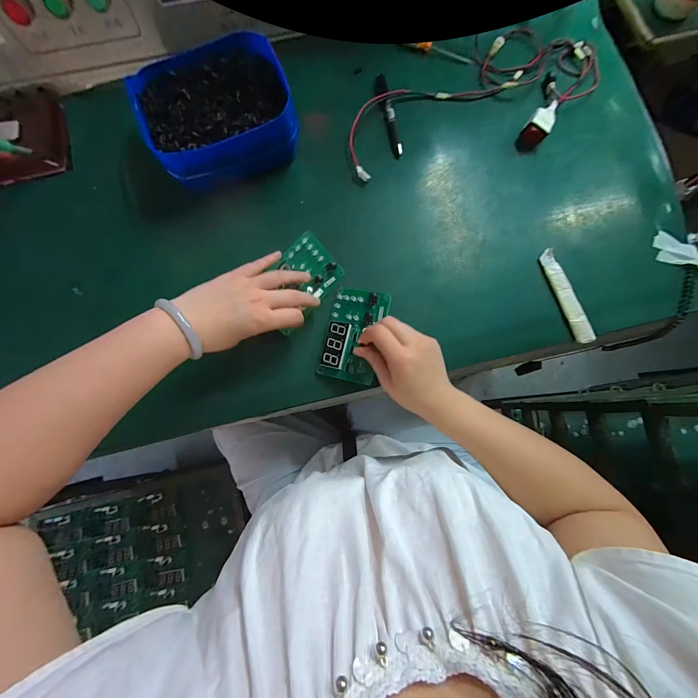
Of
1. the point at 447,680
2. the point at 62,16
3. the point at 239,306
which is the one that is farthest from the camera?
the point at 62,16

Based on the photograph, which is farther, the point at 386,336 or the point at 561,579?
the point at 386,336

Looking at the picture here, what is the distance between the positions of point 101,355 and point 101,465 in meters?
1.124

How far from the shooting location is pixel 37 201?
0.436 meters

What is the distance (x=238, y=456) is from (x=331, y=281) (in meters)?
0.382

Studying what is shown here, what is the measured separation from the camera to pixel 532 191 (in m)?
0.450

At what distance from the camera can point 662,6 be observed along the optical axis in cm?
50.0

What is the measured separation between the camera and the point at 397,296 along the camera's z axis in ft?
1.447

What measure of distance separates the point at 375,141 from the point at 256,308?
34.2cm

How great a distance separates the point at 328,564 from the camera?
0.714 feet

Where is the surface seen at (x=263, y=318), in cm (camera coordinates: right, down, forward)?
(-9.3, -3.3, 32.6)

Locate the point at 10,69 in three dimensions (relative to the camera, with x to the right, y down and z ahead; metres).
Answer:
(-0.495, -0.409, 0.440)

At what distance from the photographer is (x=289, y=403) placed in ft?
1.341

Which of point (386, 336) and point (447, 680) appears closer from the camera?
point (447, 680)

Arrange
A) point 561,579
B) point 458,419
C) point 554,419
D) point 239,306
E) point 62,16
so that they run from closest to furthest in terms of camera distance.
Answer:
point 561,579 < point 239,306 < point 458,419 < point 62,16 < point 554,419

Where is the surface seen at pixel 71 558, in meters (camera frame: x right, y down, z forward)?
(-0.715, 0.540, 0.774)

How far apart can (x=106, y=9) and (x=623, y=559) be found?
0.800m

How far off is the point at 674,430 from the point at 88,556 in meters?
1.306

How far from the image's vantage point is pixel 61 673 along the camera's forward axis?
0.153m

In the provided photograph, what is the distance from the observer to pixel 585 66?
0.468 m

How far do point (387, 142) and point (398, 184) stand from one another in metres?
0.066

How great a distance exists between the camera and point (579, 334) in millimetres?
401

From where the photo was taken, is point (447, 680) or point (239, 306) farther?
point (239, 306)
